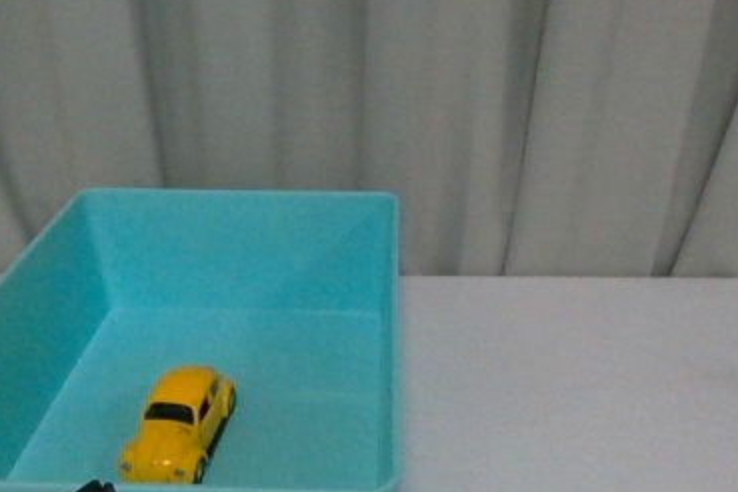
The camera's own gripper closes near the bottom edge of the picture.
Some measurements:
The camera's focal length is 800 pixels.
The Euclidean distance from the gripper fingertips to the toy located at (179,423) is 14 inches.
